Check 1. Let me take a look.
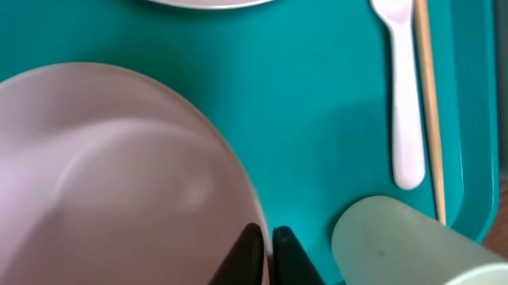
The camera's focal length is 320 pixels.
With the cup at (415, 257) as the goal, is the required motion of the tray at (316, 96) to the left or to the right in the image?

right

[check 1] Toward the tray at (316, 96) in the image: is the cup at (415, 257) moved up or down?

up

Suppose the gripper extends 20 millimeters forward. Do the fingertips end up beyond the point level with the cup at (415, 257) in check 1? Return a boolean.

false

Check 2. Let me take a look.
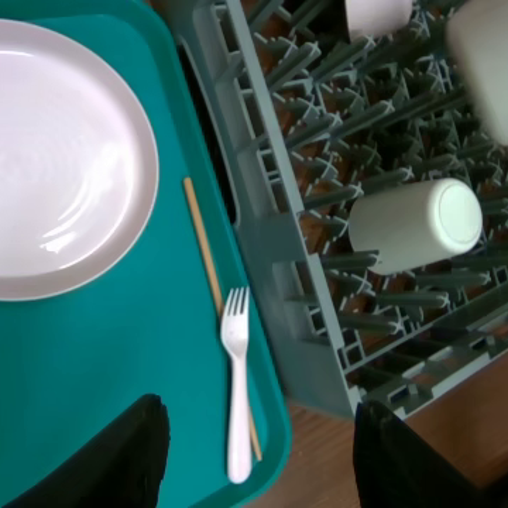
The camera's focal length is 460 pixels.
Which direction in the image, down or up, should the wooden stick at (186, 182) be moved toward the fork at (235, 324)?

down

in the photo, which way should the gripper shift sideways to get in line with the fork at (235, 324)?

left

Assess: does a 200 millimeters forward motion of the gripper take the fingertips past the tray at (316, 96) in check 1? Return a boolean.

true

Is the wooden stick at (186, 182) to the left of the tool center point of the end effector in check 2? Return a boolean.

true

